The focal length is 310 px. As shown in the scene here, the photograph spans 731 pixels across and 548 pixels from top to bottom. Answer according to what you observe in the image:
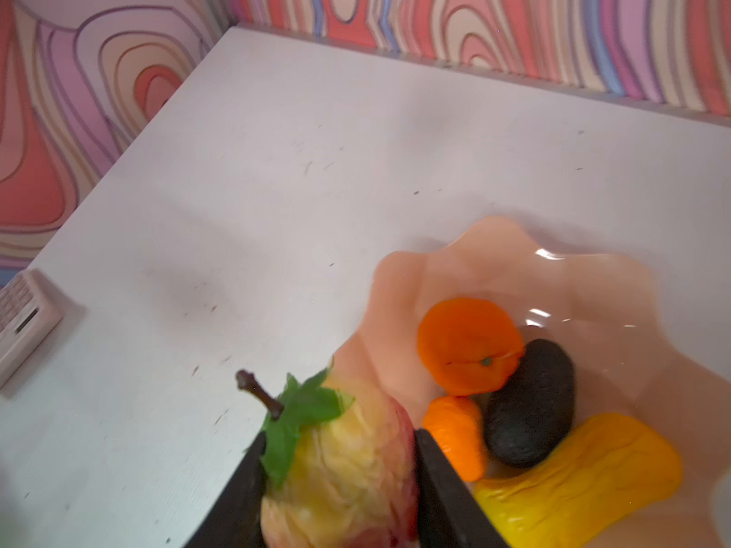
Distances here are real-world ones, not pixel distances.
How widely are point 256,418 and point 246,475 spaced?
0.806 feet

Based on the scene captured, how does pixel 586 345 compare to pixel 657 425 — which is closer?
pixel 657 425

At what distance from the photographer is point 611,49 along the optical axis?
369 mm

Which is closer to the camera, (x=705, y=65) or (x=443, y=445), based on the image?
(x=443, y=445)

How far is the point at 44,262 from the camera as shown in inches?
15.55

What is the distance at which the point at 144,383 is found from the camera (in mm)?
315

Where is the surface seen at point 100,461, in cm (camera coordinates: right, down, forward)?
(-26.9, 17.8, 29.0)

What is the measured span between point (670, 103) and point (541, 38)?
0.525 ft

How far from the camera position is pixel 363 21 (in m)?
0.47

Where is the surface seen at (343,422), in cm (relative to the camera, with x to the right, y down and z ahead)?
(-0.6, 3.3, 7.3)

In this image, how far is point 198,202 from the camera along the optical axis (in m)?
0.40

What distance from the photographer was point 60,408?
1.031ft

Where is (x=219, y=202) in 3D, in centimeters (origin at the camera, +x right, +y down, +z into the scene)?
(-19.6, -9.0, 39.3)

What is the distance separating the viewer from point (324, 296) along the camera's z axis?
1.072 ft

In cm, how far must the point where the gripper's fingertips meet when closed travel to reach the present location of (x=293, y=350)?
22.6

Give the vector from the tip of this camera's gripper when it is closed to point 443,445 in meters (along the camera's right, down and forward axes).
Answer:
(0.062, 0.061, 0.124)

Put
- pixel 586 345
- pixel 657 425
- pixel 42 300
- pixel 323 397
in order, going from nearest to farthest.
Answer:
pixel 323 397 → pixel 657 425 → pixel 586 345 → pixel 42 300

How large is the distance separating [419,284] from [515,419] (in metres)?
0.12

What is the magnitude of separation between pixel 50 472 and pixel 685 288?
0.63 m

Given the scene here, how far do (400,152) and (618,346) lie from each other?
0.913 ft

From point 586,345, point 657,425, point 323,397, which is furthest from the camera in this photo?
point 586,345

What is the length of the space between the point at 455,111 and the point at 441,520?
0.42 metres

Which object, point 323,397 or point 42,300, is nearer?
point 323,397

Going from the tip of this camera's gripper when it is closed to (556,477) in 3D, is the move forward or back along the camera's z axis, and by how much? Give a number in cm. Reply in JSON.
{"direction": "forward", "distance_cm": 10.6}

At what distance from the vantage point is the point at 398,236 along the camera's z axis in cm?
34.3

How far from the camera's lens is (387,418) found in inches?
3.08

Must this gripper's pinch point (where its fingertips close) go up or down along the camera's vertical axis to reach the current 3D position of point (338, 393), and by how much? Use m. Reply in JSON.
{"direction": "up", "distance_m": 0.022}
